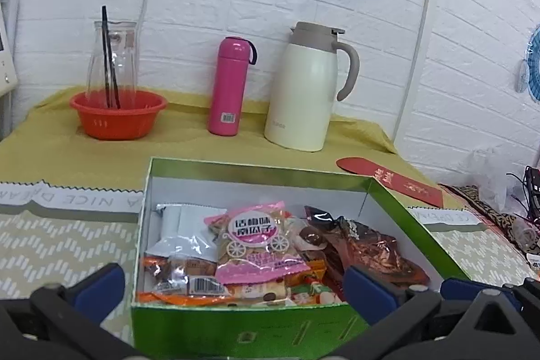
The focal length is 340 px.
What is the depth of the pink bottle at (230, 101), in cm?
69.0
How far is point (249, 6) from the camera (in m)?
0.644
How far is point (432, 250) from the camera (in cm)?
29.4
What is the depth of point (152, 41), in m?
0.647
